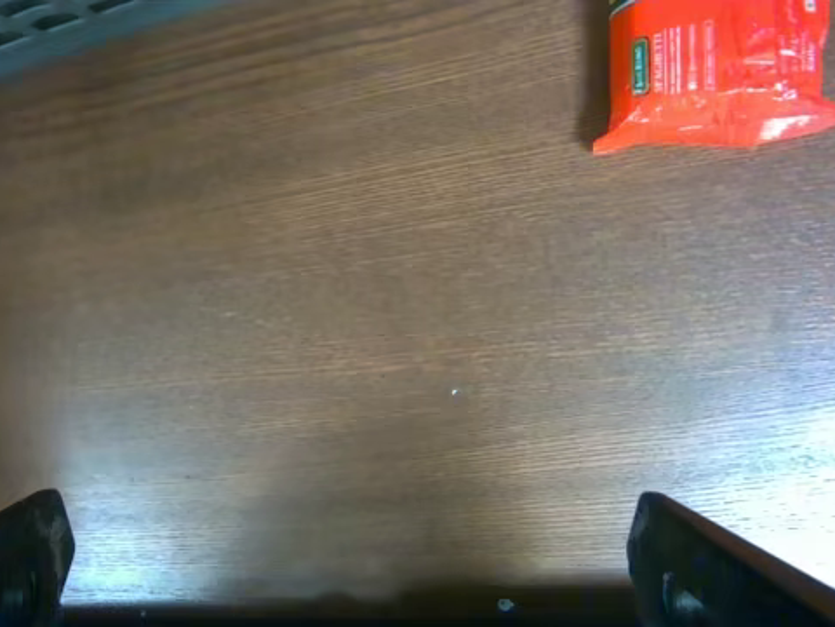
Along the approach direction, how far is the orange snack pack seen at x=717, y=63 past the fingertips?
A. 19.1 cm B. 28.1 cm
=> A
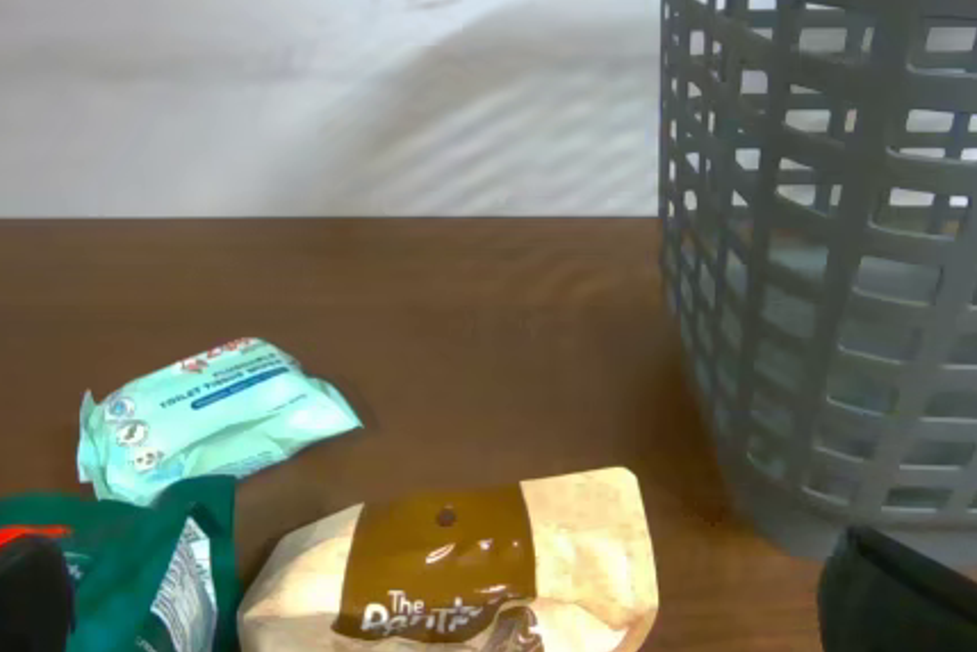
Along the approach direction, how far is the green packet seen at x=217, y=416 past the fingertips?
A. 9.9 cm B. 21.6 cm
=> B
